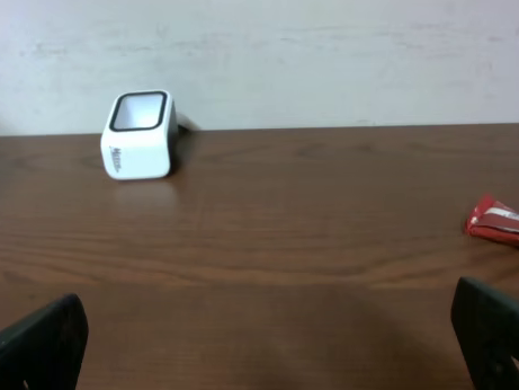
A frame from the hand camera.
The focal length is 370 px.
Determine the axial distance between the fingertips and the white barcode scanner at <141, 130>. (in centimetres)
Around 38.8 cm

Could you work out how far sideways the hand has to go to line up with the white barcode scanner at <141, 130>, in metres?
Left 0.156 m

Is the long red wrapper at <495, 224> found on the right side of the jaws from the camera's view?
Yep

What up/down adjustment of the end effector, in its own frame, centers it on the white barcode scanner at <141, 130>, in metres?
Down 0.060 m

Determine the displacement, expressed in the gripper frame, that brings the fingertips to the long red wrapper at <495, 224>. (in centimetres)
Right 22.0 cm, down 10.3 cm, forward 22.4 cm

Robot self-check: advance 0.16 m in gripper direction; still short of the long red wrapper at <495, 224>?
Yep

